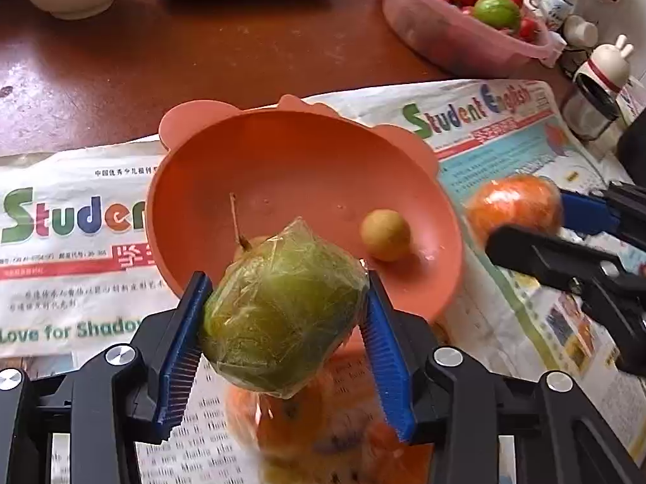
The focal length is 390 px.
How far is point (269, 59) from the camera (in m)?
0.293
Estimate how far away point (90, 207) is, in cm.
17.9
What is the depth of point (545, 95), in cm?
34.8
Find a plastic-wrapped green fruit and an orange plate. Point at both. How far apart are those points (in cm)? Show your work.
Plastic-wrapped green fruit: pixel (284, 306), depth ≈ 9.0 cm
Orange plate: pixel (291, 160), depth ≈ 22.0 cm
Offset in the image plane ≈ 4.4 cm
Depth offset = 22.0 - 9.0 = 13.0 cm
Distance = √(offset in the image plane² + depth offset²) = √(4.4² + 13.0²) = 13.7 cm
